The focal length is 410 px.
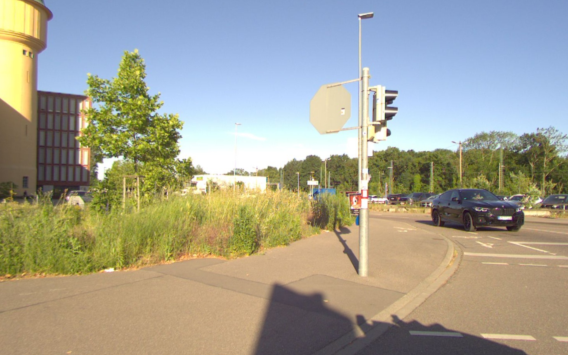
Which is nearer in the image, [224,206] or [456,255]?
[456,255]

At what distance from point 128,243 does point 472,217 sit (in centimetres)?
1357

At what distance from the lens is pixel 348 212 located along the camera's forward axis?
1550cm

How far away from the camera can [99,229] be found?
7825 mm

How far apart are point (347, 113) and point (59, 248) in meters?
5.42

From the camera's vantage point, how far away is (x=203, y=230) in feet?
26.5

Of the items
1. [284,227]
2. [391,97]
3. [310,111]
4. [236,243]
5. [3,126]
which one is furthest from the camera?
[3,126]

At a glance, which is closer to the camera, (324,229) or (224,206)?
(224,206)

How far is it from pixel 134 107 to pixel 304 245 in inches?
327

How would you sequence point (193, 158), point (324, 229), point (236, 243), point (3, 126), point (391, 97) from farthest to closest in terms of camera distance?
1. point (3, 126)
2. point (193, 158)
3. point (324, 229)
4. point (236, 243)
5. point (391, 97)

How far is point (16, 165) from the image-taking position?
6512 centimetres

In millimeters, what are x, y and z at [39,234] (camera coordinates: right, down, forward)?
(-4109, 919, 6627)

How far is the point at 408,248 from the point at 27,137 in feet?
244

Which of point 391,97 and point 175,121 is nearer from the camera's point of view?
point 391,97

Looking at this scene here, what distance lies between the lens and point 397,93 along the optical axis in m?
6.84

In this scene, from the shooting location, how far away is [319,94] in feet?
25.4

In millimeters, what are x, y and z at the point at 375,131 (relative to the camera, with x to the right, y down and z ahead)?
(1563, -764, 7136)

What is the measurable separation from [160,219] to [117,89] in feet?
28.2

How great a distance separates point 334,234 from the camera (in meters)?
12.0

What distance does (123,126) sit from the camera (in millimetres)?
15750

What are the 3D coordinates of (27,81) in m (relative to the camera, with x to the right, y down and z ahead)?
(-43.65, -15.65, 67.21)

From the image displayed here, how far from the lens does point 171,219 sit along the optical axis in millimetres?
8770

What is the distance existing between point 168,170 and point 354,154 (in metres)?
13.6
